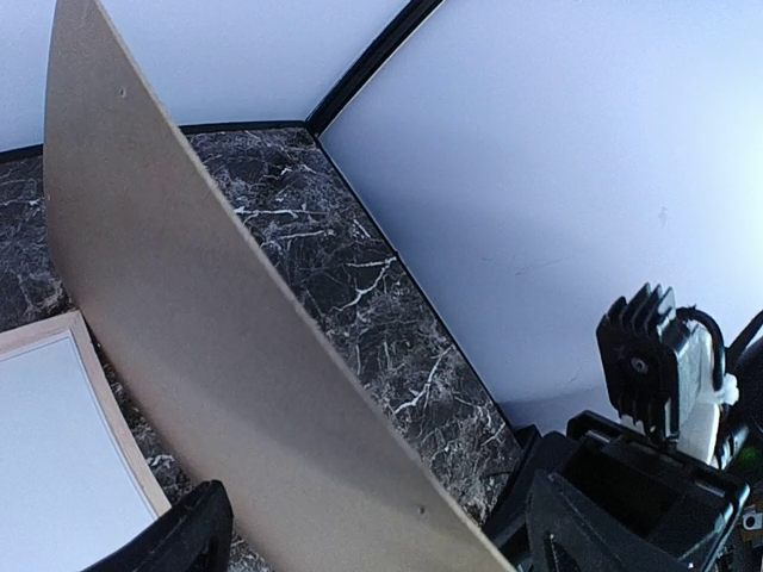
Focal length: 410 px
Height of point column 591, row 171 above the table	33cm
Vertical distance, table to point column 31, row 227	0cm
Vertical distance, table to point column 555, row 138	32cm
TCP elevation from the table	30cm
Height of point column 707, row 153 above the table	50cm
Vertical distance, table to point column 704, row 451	36cm
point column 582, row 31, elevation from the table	46cm
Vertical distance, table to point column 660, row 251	36cm
